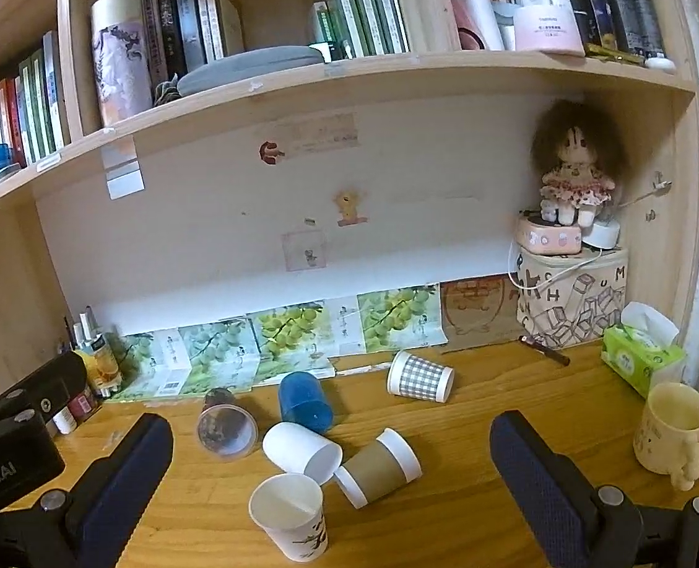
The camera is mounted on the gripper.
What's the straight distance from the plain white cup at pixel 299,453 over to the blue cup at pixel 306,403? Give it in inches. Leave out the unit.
3.6
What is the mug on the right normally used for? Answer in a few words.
Holding drinks
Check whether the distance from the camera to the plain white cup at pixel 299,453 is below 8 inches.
no
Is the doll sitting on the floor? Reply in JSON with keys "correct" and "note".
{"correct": false, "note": "The doll is up on top of items stacked at the right of the desk, not on the floor."}
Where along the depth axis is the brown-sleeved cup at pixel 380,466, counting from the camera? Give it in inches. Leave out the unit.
15.1
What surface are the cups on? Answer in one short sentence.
The cups are on a wooden desk.
